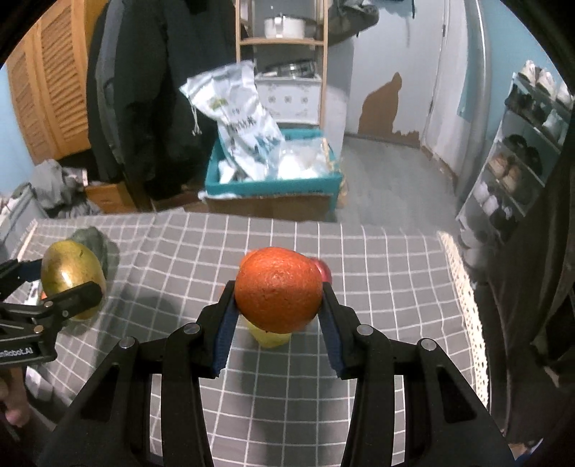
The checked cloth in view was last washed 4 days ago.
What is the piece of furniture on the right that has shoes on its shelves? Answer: It is a shoe rack.
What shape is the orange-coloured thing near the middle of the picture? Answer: It is round, like a ball.
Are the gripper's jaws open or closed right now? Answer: They are open.
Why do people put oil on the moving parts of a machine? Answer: Oil reduces friction, so the parts move smoothly and wear out more slowly.
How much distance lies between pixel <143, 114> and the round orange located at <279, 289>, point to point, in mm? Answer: 639 mm
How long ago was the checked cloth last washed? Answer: 4 days ago.
